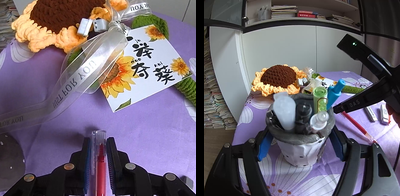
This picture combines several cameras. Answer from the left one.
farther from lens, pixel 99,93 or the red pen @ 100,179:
Pixel 99,93.
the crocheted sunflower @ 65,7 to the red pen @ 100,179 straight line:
21.7 centimetres.
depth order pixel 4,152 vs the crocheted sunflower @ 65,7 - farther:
The crocheted sunflower @ 65,7.
